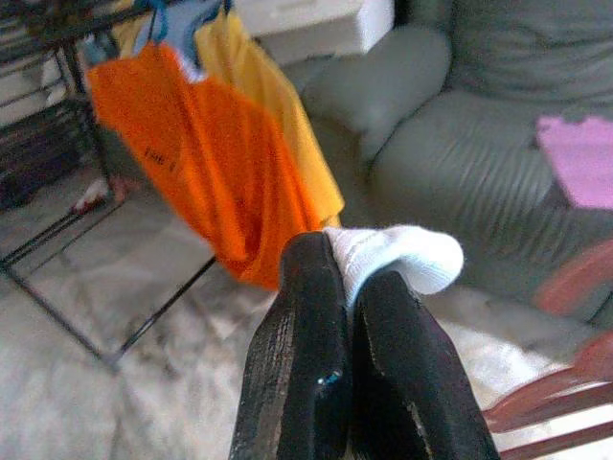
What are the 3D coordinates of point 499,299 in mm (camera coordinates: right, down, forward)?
(496, 183, 1014)

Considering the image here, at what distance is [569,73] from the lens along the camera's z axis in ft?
3.282

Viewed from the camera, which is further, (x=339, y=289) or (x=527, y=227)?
(x=527, y=227)

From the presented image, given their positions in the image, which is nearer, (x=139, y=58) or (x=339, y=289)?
(x=339, y=289)

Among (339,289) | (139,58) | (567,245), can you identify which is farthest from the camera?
(567,245)

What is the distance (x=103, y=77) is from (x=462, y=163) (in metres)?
0.703

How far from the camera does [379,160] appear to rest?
2.935 feet

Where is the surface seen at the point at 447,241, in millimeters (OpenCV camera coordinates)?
(32, 3, 91)

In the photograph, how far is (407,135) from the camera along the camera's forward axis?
90.3cm

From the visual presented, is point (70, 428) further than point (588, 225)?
Yes

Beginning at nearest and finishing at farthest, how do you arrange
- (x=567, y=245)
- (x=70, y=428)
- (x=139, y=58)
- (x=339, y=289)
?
(x=339, y=289)
(x=139, y=58)
(x=567, y=245)
(x=70, y=428)

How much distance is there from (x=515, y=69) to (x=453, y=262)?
1.175 m

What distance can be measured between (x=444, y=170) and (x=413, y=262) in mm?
803

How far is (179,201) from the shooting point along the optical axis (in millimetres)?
749

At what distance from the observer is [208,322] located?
1.087m

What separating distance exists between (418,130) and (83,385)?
1053 millimetres

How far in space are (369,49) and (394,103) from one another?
9.00 inches

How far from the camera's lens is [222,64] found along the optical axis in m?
0.758

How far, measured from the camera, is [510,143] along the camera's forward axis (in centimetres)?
88.2

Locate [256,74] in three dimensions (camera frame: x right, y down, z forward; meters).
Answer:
(-0.097, -0.281, 0.701)

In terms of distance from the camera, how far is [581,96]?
3.288 feet

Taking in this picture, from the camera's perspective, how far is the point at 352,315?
7.0 cm

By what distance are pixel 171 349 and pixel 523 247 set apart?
0.891 m
